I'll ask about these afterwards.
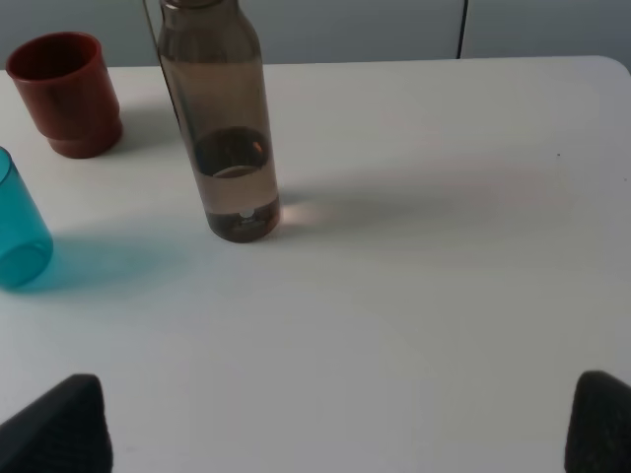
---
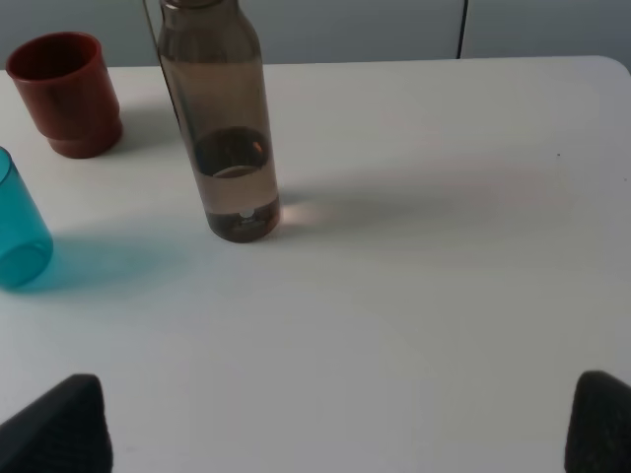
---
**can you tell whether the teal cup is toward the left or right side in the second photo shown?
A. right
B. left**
B. left

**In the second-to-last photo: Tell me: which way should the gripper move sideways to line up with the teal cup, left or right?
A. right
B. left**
B. left

